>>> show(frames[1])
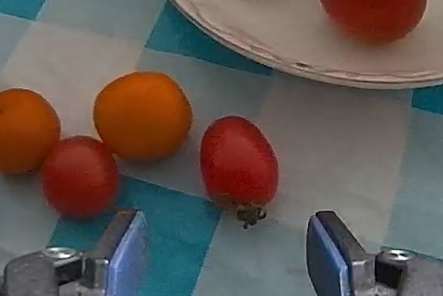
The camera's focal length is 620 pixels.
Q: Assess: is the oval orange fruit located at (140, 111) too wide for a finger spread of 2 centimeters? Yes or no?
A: yes
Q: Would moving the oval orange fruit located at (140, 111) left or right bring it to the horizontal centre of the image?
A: right
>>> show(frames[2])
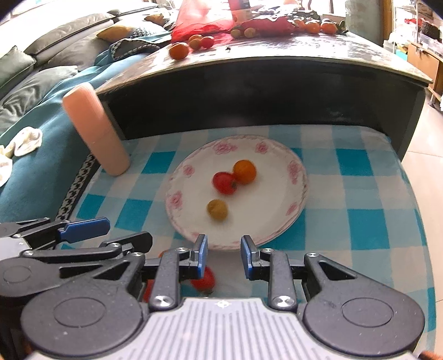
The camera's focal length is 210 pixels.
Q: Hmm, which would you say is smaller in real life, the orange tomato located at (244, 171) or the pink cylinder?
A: orange tomato
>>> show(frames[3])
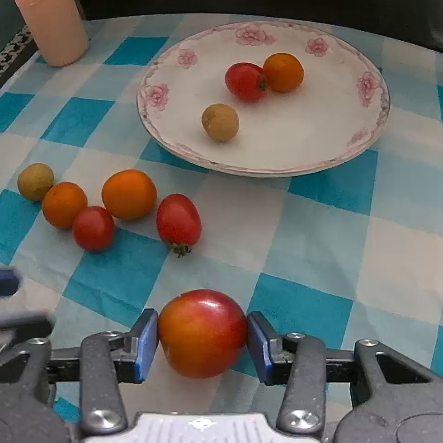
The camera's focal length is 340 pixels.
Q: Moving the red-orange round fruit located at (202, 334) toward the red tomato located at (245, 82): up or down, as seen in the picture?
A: up
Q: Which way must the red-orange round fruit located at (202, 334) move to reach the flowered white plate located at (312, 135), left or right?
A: right
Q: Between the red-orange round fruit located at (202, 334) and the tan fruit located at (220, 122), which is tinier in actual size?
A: tan fruit
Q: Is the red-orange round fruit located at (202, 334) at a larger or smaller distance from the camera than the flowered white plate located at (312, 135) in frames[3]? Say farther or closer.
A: closer
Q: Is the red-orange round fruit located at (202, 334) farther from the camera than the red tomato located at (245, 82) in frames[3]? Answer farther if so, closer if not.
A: closer
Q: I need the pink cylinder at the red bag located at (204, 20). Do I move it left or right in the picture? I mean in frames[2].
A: right
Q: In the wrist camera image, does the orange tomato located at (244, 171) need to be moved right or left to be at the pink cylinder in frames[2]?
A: left
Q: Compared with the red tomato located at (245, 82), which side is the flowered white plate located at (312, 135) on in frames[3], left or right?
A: right
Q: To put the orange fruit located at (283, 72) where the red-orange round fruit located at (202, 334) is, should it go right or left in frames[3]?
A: left
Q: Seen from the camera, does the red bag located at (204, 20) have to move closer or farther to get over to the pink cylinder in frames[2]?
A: closer
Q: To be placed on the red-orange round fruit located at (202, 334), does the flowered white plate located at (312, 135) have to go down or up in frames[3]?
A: down
